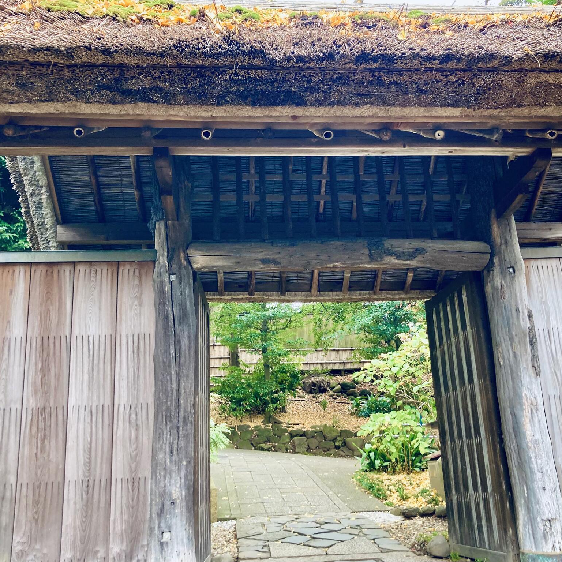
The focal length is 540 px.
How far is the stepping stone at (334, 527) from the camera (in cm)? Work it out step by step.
Edges: (321, 527), (344, 527)
True size ≈ 26.8 cm
Size in pixels = 344 - 321 = 23 px
Depth = focal length × true size / size in pixels = 540 × 26.8 / 23 = 629.2 cm
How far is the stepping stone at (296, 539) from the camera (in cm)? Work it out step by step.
Edges: (282, 538), (307, 540)
True size ≈ 25.5 cm
Size in pixels = √((307 - 282)² + (540 - 538)²) = 25 px
Depth = focal length × true size / size in pixels = 540 × 25.5 / 25 = 550.8 cm
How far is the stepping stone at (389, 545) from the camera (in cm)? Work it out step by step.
Edges: (373, 539), (409, 549)
True size ≈ 37.4 cm
Size in pixels = √((409 - 373)² + (549 - 539)²) = 37 px
Depth = focal length × true size / size in pixels = 540 × 37.4 / 37 = 545.8 cm
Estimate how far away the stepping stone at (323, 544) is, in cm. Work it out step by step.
Edges: (304, 543), (336, 543)
True size ≈ 32.3 cm
Size in pixels = 336 - 304 = 32 px
Depth = focal length × true size / size in pixels = 540 × 32.3 / 32 = 545.1 cm
